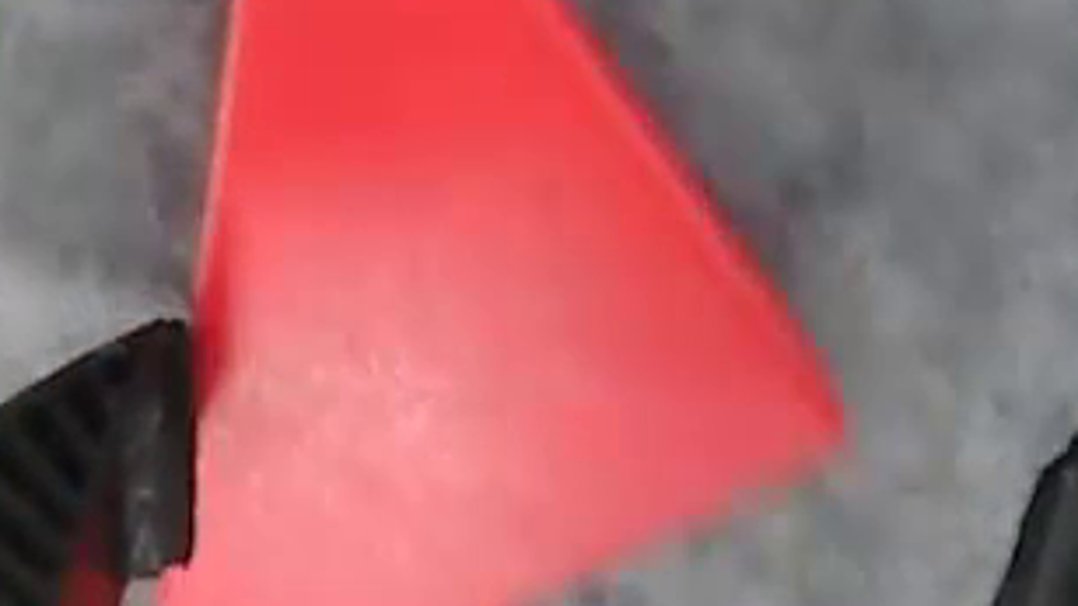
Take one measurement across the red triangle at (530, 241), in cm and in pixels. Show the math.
True size: about 3.9 cm
Endpoints: (207, 202), (752, 268)
Apparent size = sqrt((752 - 207)^2 + (268 - 202)^2) = 549 px
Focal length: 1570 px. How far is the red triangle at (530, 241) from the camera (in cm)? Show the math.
Distance = focal length * true size / apparent size = 1570 * 3.9 / 549 = 11.2 cm
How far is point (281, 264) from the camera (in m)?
0.12
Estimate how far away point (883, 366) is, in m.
0.12
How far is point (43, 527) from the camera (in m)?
0.10
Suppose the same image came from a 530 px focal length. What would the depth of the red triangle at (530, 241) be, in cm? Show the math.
Distance = focal length * true size / apparent size = 530 * 3.9 / 549 = 3.8 cm
